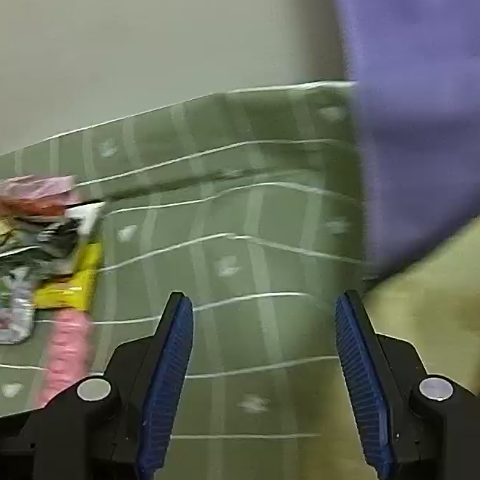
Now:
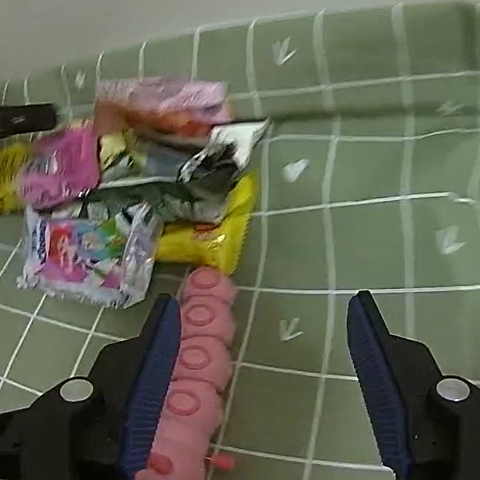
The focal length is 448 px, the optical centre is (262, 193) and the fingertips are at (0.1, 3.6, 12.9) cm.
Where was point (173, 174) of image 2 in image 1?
[36, 241]
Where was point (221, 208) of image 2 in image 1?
[69, 263]
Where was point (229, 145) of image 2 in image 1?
[76, 219]
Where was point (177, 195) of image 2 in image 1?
[43, 257]
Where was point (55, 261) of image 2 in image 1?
out of view
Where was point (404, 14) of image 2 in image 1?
[183, 110]
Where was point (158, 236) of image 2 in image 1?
[35, 289]
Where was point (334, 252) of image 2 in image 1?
[156, 288]
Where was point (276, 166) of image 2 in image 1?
[114, 232]
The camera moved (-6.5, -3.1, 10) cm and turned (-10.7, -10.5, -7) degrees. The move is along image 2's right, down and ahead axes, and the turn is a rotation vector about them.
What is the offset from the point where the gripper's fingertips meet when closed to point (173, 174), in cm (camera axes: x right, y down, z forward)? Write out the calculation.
In image 1: (36, 241)
Lens distortion: too large to triangulate
Depth ~ 25.3 cm
Right of the camera = (x - centre x) * depth / focal length = (173 - 262) * 25.3 / 448 = -5.0 cm
Down from the camera = (y - centre y) * depth / focal length = (174 - 193) * 25.3 / 448 = -1.1 cm
Offset = (right, down, depth) - fingertips = (-5.0, -1.1, 25.3) - (0.1, 3.6, 12.9) = (-5.1, -4.7, 12.4) cm
Between the fingers? no
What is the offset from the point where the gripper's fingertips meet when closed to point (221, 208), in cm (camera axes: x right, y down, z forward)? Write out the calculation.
In image 1: (69, 263)
Lens distortion: too large to triangulate
Depth ~ 24.4 cm
Right of the camera = (x - centre x) * depth / focal length = (221 - 262) * 24.4 / 448 = -2.2 cm
Down from the camera = (y - centre y) * depth / focal length = (208 - 193) * 24.4 / 448 = 0.8 cm
Offset = (right, down, depth) - fingertips = (-2.2, 0.8, 24.4) - (0.1, 3.6, 12.9) = (-2.3, -2.8, 11.5) cm
Between the fingers? no
